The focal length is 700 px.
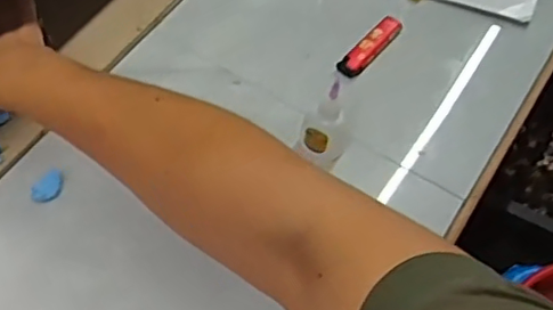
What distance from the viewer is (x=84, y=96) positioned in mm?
435

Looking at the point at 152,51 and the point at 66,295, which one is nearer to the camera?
the point at 66,295

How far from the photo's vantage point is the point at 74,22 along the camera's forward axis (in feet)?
2.343

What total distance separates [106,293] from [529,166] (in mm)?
727

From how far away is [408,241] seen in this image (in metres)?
0.371

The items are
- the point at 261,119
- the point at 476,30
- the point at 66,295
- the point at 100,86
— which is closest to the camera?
the point at 100,86

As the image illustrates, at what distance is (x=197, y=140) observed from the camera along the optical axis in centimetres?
39.7

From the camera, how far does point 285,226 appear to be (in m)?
0.381

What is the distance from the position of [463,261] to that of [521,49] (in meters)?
0.350

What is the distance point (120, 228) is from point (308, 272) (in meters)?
0.202

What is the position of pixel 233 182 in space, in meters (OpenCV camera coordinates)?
(-0.025, 0.016, 0.390)

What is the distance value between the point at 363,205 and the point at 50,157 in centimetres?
27.8

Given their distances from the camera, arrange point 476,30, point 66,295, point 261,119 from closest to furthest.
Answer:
point 66,295
point 261,119
point 476,30

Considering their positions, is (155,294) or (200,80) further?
(200,80)

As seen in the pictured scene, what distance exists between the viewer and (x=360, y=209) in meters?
0.383

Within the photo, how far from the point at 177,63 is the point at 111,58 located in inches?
2.33

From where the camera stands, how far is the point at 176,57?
2.033ft

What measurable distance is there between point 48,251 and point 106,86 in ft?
0.494

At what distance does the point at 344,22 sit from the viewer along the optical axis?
64.9 cm

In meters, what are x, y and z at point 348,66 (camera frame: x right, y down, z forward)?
(0.062, -0.077, 0.618)

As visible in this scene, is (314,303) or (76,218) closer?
(314,303)

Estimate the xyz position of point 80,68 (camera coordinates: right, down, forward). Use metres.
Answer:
(-0.135, -0.059, 0.468)

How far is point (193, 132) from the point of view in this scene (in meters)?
0.399
